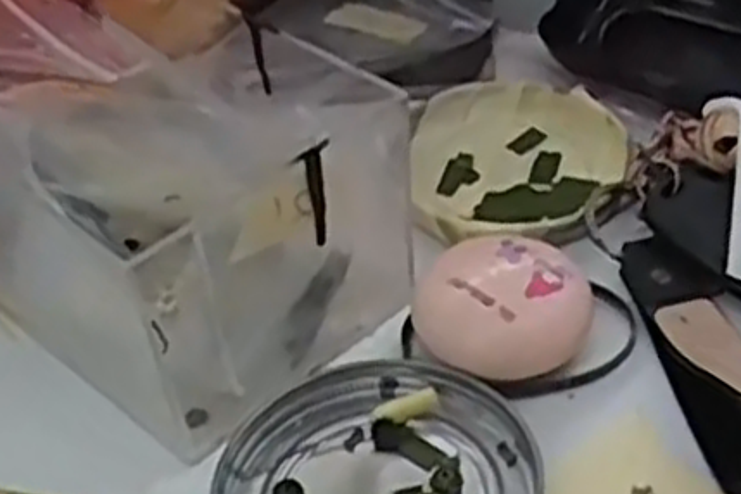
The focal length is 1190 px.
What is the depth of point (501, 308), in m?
0.319
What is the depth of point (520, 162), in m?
0.384
